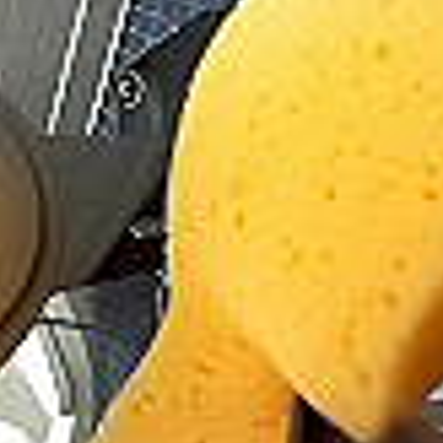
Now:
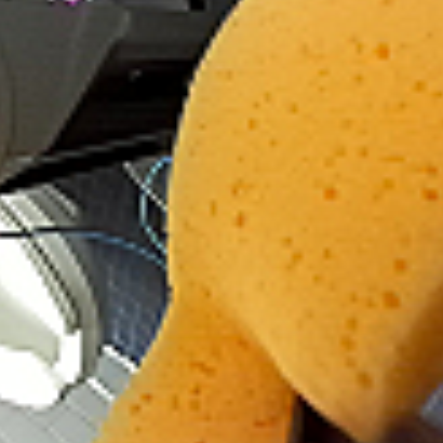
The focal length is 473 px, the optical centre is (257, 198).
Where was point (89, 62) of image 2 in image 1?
[132, 199]
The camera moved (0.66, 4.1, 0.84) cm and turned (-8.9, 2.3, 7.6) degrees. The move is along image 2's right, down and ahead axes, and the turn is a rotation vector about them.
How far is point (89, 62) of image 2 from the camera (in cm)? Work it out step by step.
In image 1: (132, 199)
Lens distortion: small
With the camera's turn undone = (132, 199) rotated by (8.9, -2.3, -7.6) degrees = (107, 143)
Disparity in y = 143 - 62 = 81 px
Pixels from centre = 143 - 198 = -55 px
Depth = (focal length * move down - pixels from centre * move ahead) / disparity = (473 * 4.1 - (-55) * 0.84) / 81 = (1939.3 - (-46.2)) / 81 = 1985.5 / 81 = 24.5 cm
